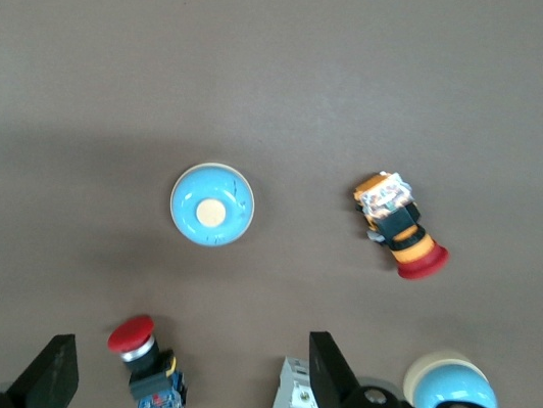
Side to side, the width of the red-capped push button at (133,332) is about 4 centimeters.
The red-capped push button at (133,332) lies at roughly 31 centimeters from the camera.
